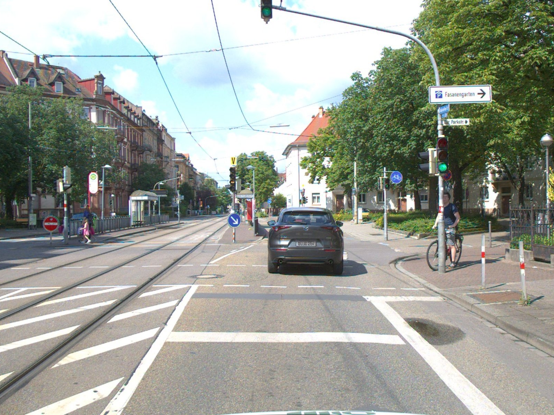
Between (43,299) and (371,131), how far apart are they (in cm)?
2623

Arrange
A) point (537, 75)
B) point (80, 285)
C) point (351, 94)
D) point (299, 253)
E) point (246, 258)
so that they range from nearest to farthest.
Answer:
1. point (80, 285)
2. point (299, 253)
3. point (246, 258)
4. point (537, 75)
5. point (351, 94)

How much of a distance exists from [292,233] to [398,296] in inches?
126

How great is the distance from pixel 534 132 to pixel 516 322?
37.3 m

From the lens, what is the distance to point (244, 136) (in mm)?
25726

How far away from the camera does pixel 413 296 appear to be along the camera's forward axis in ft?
32.1

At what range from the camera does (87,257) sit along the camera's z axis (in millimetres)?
18447

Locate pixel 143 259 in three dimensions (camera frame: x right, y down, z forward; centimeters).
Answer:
(-410, 152, 1744)

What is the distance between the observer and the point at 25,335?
22.4 feet

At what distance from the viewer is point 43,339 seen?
664cm

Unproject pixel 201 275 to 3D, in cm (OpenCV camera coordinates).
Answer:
(-170, 146, 1269)

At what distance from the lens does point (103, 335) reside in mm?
6693

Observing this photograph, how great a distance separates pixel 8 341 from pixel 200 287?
4.47 m

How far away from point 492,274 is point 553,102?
1180 centimetres

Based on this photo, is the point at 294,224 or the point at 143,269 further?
the point at 143,269

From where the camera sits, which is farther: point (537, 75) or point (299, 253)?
point (537, 75)

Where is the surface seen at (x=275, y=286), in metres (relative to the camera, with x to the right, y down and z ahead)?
(-0.03, 1.45, 10.72)

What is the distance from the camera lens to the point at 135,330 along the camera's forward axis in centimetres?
705

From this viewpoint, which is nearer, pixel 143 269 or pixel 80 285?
pixel 80 285

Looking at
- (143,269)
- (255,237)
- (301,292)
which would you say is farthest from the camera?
(255,237)

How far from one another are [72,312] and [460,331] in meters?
5.51

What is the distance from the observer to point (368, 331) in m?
7.06

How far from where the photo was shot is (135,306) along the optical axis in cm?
877
